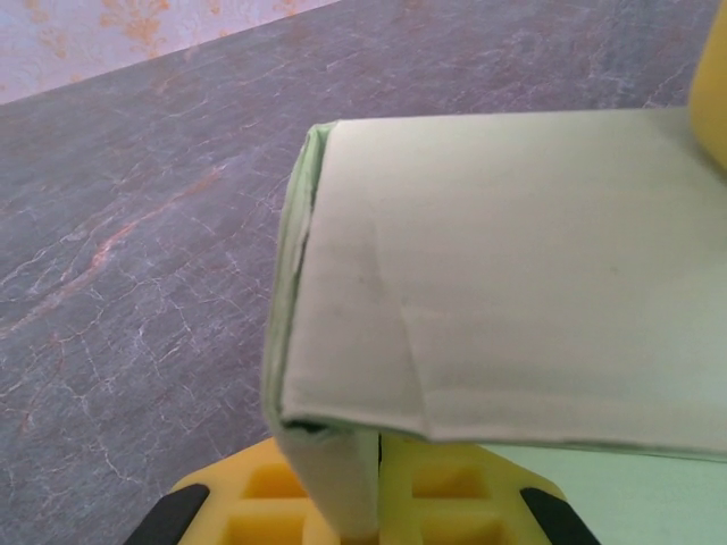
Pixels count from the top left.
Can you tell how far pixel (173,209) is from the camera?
Roughly 234mm.
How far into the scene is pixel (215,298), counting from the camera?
Roughly 184mm.
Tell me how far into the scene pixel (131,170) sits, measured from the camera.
Roughly 269mm.
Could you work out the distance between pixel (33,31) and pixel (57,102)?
Roughly 66mm.
